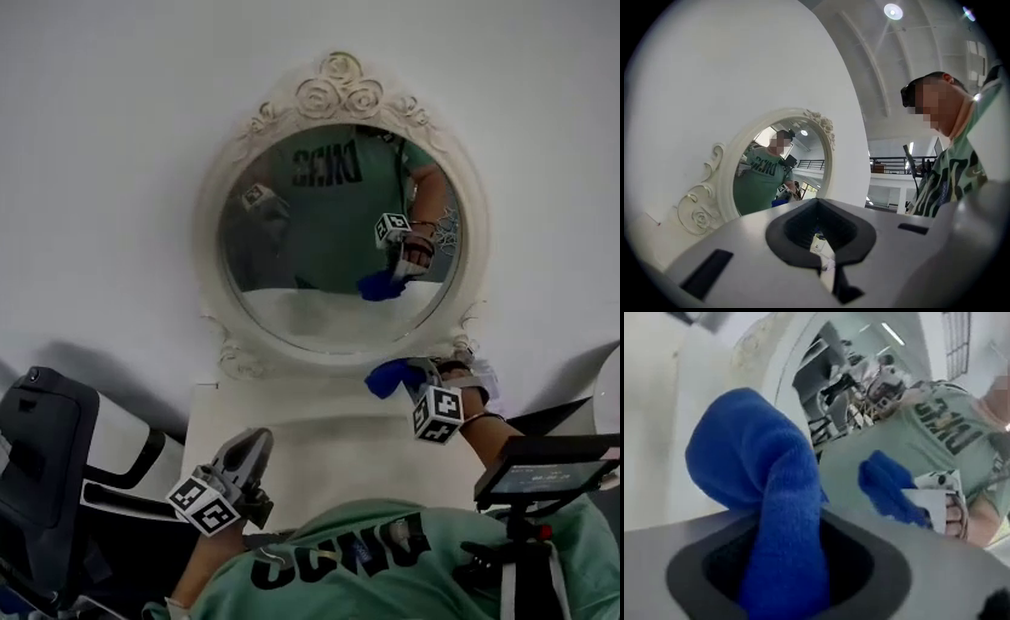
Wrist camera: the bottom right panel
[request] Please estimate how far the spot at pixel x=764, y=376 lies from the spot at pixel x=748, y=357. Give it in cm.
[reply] approx. 10.9 centimeters
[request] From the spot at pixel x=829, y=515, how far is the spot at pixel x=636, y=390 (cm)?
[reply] approx. 43.0 centimeters
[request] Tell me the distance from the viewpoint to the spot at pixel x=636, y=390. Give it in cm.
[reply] approx. 26.0 centimeters
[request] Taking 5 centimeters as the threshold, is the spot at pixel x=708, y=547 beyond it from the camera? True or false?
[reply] true
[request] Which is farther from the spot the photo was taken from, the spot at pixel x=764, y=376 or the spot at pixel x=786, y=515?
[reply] the spot at pixel x=764, y=376
